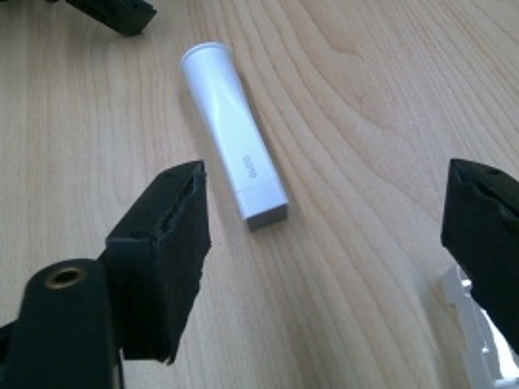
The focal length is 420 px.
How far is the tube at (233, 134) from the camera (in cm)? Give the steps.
Real span ≈ 2.0 cm
Endpoints: (214, 142), (257, 125)
Span in the image = √((257 − 214)² + (142 − 125)²) = 46 px
Depth = focal length × real span / span in the image = 420 × 2.0 / 46 = 18.3 cm
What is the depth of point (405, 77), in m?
0.217
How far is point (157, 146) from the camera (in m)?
0.200
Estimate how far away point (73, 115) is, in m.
0.210
